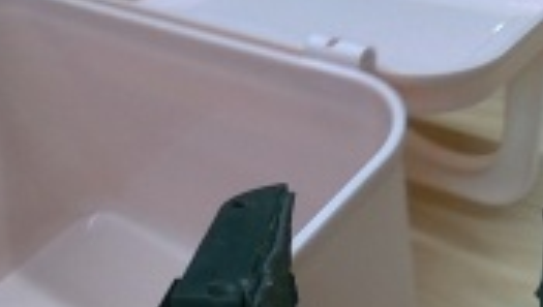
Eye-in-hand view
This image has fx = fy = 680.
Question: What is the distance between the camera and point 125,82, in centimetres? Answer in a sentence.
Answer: Relative to the camera, point 125,82 sits at a depth of 26.3 centimeters.

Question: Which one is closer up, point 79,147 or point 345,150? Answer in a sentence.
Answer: Comparing point 79,147 with point 345,150, the nearer to the camera is point 345,150.

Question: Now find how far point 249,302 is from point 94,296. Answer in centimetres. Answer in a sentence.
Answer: The real-world distance between point 94,296 and point 249,302 is approximately 25.9 centimeters.

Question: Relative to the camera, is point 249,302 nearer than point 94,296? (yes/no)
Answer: Yes

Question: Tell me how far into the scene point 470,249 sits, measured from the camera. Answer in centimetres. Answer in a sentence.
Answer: In camera coordinates, point 470,249 has a depth of 28.6 centimeters.

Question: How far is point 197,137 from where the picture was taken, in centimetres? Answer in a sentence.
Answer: Point 197,137 sits 25.3 centimeters from the camera.

